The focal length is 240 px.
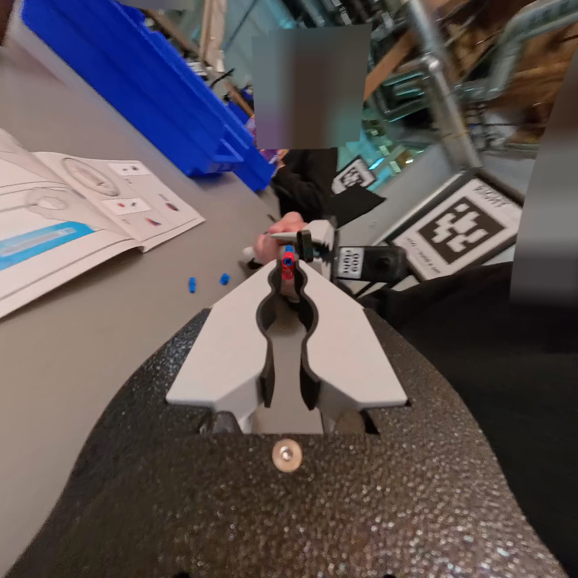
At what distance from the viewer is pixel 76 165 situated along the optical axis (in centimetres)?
21.3

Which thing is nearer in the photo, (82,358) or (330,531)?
(330,531)

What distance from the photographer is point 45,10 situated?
304 millimetres

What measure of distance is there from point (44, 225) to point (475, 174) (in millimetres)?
901

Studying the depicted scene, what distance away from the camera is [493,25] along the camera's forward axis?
2786 millimetres

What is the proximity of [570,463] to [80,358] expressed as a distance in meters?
0.335

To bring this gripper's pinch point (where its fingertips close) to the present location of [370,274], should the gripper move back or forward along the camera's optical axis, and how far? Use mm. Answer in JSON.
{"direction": "forward", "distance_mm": 152}

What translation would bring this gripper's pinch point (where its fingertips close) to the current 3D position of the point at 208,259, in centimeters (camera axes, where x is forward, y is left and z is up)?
(12.7, 9.3, 1.9)

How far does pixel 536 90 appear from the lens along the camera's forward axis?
8.134ft

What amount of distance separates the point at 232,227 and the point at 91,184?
20.0 centimetres

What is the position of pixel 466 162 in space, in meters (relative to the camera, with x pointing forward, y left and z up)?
(3.348, -2.446, 1.752)

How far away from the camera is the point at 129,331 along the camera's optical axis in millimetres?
157

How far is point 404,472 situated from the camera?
0.156 ft

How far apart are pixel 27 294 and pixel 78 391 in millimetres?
55

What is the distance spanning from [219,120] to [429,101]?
12.873 feet

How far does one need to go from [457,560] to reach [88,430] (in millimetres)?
142

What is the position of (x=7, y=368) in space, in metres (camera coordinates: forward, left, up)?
(0.105, 0.123, -0.035)

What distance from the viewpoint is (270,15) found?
4.917m

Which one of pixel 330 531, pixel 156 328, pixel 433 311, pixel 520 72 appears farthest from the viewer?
pixel 520 72

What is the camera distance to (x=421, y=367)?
73 mm

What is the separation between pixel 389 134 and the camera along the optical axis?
477.2 centimetres

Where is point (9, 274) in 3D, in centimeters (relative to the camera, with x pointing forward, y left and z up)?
(11.9, 13.7, 0.7)

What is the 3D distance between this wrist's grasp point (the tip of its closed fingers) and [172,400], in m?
0.104

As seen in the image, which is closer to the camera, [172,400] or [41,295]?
[172,400]

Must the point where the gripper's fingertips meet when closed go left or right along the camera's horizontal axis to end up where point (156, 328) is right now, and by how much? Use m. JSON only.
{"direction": "left", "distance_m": 0.094}

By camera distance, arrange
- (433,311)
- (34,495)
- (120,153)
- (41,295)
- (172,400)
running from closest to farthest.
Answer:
(172,400)
(34,495)
(41,295)
(120,153)
(433,311)
